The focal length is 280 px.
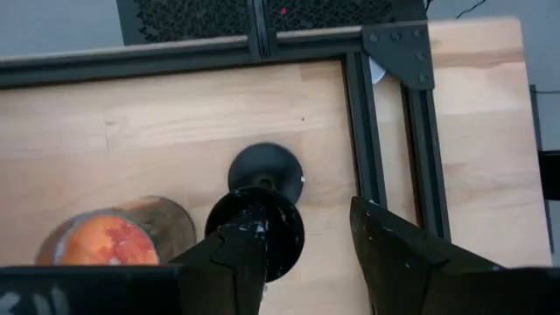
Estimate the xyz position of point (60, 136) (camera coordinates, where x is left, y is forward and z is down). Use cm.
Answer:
(20.2, 25.6, -2.1)

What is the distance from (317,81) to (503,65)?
0.19 metres

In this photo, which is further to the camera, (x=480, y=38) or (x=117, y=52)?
(x=480, y=38)

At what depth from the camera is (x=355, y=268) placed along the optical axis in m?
0.27

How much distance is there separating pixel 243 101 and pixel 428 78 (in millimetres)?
169

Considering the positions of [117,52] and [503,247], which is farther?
[503,247]

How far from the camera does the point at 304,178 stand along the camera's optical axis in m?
0.27

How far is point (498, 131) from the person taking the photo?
0.28 meters

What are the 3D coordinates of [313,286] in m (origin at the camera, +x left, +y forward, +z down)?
(-0.030, 0.264, 0.119)

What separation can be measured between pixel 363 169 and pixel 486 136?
131 mm

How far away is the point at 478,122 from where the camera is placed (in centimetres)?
27.4

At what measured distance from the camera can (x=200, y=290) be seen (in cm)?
4.1

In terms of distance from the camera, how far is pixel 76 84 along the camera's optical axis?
0.26 metres

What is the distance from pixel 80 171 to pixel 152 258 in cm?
13.2

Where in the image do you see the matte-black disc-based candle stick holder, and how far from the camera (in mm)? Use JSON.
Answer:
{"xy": [265, 171], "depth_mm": 255}

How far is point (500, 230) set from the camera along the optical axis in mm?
270

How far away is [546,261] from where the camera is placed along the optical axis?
0.27 meters

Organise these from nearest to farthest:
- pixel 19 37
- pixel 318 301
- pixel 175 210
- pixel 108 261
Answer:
pixel 108 261 < pixel 175 210 < pixel 318 301 < pixel 19 37
